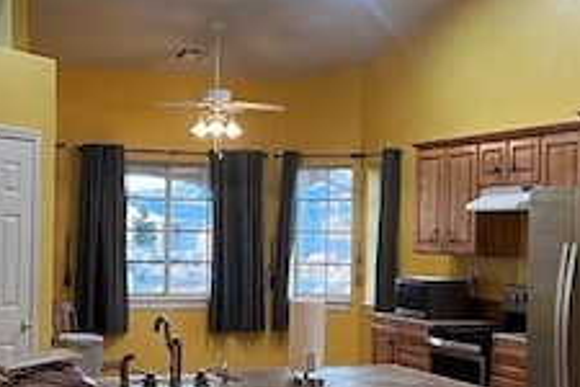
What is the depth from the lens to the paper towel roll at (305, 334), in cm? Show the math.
Opposite edges: (309, 297), (305, 371)
True span across the line of sight ~ 26.7 cm
Span in pixels = sqrt((309 - 305)**2 + (371 - 297)**2) = 74 px
Focal length ~ 1140 px
Distance = focal length * true span / span in pixels = 1140 * 26.7 / 74 = 411.3 cm
